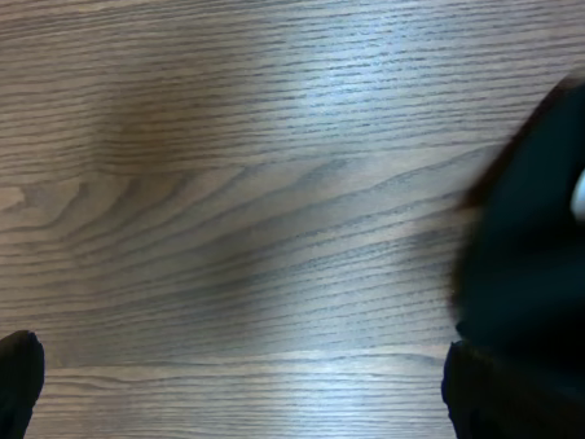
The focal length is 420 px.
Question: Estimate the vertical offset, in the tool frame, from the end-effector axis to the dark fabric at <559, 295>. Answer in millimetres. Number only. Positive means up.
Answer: -79

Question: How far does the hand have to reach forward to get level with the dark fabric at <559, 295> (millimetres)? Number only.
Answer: 122

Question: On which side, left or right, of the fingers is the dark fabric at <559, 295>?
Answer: right

